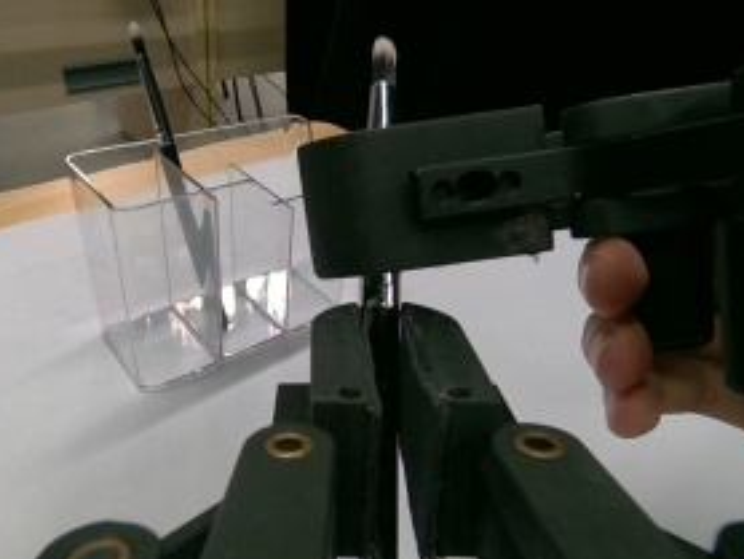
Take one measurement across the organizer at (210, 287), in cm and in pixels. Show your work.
Physical size ≈ 11.5 cm
Edge pixels: (186, 134), (233, 357)
Size in pixels = √((233 − 186)² + (357 − 134)²) = 228 px
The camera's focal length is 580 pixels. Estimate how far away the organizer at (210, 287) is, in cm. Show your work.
Depth = focal length × physical size / size in pixels = 580 × 11.5 / 228 = 29.3 cm
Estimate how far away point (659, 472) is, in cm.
27.0
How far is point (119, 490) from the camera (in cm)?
24.0
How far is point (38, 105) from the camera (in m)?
1.329
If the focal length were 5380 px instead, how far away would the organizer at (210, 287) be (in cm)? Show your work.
Depth = focal length × physical size / size in pixels = 5380 × 11.5 / 228 = 271.4 cm
